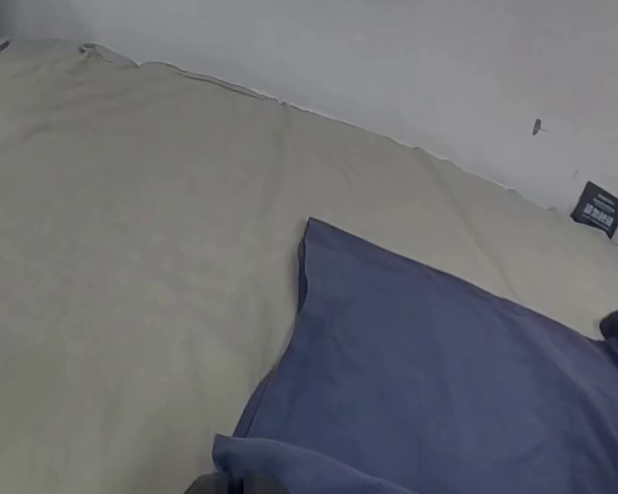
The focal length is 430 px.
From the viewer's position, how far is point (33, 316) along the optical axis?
230 millimetres

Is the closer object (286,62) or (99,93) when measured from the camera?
(99,93)

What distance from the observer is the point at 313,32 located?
1.018m

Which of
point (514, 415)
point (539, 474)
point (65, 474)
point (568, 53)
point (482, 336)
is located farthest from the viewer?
point (568, 53)

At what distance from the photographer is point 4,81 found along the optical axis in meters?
0.574

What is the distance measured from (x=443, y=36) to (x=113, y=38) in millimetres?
877

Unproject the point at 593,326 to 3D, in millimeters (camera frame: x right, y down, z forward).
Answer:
(390, 96, 510)

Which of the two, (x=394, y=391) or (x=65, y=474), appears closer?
(x=65, y=474)

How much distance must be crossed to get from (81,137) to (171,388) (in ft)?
1.221

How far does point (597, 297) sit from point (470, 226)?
0.242 m

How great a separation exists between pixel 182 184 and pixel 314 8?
784mm

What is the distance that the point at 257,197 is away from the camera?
46.5 cm

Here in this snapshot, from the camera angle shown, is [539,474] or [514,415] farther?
[514,415]

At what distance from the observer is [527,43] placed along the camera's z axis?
96.7 cm

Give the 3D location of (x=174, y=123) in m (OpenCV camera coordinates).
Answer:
(-0.189, -0.183, 0.595)

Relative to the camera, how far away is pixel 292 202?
0.487 m

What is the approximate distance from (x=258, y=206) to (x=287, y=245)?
2.79 inches

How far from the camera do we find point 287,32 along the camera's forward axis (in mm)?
1022

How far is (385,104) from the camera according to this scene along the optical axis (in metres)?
1.085

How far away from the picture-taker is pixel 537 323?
441 mm

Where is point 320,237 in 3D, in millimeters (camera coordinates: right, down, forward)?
(11, -9, 423)

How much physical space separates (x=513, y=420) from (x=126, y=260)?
32.3 centimetres

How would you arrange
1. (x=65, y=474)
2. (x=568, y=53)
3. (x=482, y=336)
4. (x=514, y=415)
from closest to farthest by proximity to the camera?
(x=65, y=474) → (x=514, y=415) → (x=482, y=336) → (x=568, y=53)
